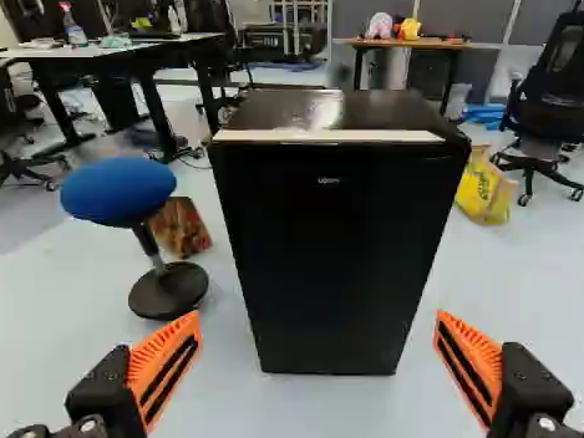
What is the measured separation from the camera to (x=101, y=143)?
2.959 m

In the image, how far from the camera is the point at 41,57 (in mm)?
1718

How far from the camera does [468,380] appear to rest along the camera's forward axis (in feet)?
0.414

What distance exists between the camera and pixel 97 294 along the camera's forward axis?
1.344m

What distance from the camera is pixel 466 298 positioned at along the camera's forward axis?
3.872 ft

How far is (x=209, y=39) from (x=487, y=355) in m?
2.479

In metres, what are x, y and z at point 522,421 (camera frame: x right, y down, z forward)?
(0.085, 0.075, 0.095)

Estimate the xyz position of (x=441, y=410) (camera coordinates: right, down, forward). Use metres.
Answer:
(0.465, 0.594, 0.831)

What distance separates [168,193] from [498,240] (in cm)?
155.8

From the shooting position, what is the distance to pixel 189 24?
2.608 m

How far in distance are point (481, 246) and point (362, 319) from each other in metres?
1.033

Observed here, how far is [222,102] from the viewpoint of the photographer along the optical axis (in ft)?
10.045

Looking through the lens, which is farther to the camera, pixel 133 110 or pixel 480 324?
pixel 133 110

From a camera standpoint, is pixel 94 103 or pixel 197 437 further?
pixel 94 103

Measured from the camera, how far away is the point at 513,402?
0.097 m

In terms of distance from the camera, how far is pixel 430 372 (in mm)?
932

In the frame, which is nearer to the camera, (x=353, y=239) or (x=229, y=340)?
(x=353, y=239)

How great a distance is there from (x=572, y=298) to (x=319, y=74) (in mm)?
4751

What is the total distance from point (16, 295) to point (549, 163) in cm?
302.8

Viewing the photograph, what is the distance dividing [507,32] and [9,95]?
3.648 meters

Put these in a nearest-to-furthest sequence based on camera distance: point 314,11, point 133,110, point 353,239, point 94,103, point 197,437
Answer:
point 353,239 → point 197,437 → point 133,110 → point 94,103 → point 314,11

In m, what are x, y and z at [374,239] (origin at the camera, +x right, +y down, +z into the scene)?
(0.175, 0.044, 0.618)

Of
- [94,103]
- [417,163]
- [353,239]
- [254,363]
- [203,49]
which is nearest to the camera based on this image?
[417,163]
